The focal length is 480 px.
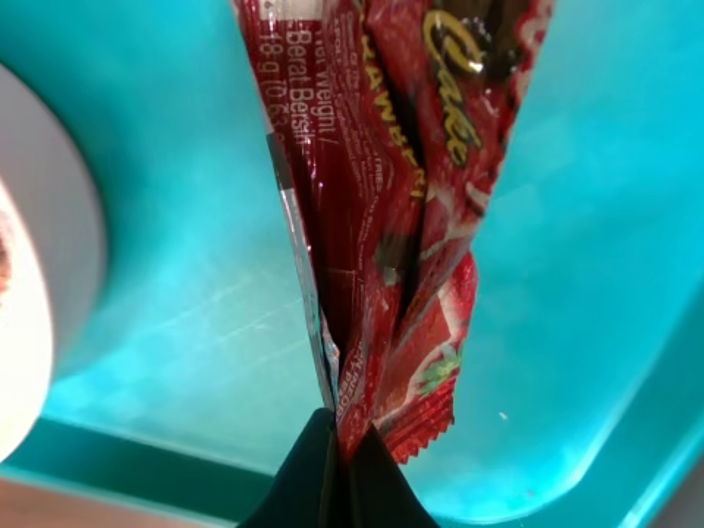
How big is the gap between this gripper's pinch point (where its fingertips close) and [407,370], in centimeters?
1.9

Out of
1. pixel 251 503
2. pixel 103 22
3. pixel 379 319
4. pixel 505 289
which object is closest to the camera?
pixel 379 319

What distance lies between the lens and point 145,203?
132 millimetres

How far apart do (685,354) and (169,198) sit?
0.502 ft

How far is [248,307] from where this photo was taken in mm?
143

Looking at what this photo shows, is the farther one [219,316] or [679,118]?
[219,316]

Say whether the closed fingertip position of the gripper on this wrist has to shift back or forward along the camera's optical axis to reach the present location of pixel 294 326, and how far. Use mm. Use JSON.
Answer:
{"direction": "forward", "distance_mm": 49}

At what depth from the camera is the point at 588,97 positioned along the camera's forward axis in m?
0.117

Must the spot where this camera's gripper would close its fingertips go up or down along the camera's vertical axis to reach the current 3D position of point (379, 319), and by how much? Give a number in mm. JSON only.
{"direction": "up", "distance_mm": 25}

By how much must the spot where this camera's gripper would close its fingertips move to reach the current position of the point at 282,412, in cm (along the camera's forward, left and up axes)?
(6.2, 2.0, -1.5)

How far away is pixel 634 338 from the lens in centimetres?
14.2

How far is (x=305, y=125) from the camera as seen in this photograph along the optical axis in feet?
0.279

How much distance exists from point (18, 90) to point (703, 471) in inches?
8.32

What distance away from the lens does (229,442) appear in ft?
0.537

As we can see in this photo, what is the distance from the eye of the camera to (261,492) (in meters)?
0.166

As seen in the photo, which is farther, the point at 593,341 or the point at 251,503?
the point at 251,503

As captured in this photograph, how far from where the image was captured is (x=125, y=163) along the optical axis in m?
0.128

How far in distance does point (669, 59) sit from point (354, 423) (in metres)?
0.111

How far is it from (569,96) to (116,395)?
0.535 feet

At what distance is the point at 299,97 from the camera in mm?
85

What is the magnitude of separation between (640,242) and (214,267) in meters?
0.119

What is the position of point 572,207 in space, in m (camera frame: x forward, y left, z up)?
(0.128, -0.059, 0.015)

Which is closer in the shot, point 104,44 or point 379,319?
point 379,319

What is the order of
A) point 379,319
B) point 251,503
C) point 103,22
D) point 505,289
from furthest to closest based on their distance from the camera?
1. point 251,503
2. point 505,289
3. point 103,22
4. point 379,319

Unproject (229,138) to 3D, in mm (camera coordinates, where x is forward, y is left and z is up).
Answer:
(124, 32, 33)

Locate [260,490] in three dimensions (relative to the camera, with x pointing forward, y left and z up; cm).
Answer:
(16.6, 3.2, -8.0)

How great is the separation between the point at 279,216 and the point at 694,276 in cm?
11.7
